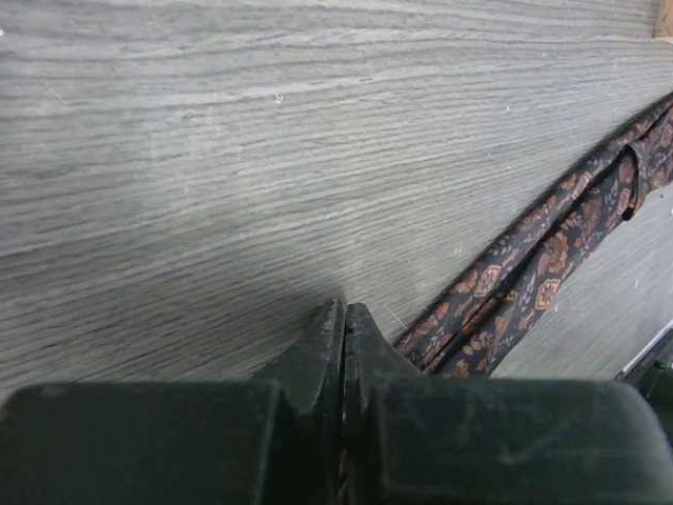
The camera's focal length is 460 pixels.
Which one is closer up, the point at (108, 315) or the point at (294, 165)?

the point at (108, 315)

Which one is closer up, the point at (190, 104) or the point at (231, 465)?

the point at (231, 465)

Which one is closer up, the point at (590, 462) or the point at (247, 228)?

the point at (590, 462)

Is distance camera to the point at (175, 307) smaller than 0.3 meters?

yes

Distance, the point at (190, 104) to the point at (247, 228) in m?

approx. 0.034 meters

